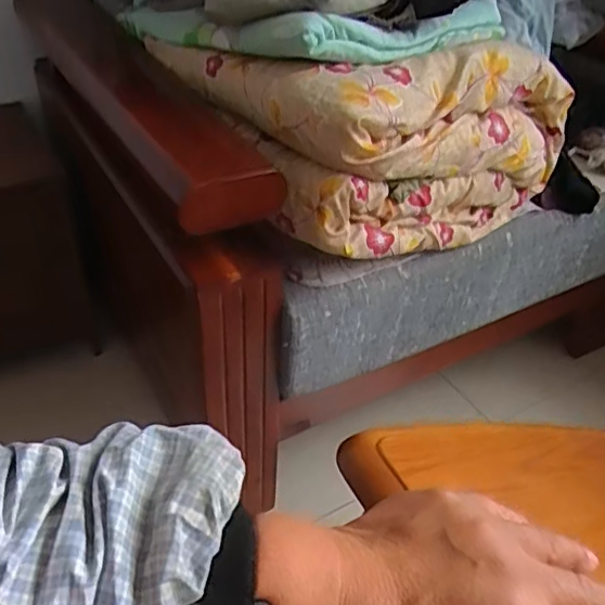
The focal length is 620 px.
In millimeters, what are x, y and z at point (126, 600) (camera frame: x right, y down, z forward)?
(-60, 101, 211)

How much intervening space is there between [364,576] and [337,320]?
0.491 meters

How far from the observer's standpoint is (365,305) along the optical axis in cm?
75.4

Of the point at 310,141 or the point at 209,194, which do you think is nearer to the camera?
the point at 209,194

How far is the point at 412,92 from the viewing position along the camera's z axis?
0.625 m

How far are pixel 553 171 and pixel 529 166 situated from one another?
0.095 meters

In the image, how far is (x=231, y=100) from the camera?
697 mm

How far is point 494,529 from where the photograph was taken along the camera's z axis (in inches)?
10.83

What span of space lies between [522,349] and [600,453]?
74.3 cm

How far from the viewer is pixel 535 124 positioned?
2.602 feet

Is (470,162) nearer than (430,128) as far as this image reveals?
No

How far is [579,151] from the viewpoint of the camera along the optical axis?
98.0 cm

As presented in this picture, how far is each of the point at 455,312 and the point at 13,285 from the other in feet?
2.341

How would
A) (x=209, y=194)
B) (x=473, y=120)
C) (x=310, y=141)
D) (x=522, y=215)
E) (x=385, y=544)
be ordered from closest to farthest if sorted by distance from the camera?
(x=385, y=544) < (x=209, y=194) < (x=310, y=141) < (x=473, y=120) < (x=522, y=215)

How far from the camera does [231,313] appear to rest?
0.682 m

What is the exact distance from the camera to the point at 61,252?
1.033 meters

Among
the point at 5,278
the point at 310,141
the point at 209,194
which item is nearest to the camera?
the point at 209,194

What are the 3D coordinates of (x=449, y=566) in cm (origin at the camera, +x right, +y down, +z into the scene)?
(6.1, 11.0, 25.8)

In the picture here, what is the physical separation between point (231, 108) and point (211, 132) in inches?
3.40

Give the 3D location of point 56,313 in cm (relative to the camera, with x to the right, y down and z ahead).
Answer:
(-44.1, 2.0, 111.4)

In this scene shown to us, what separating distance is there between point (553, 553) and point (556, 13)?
0.858 m

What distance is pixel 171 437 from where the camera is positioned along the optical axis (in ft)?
0.852
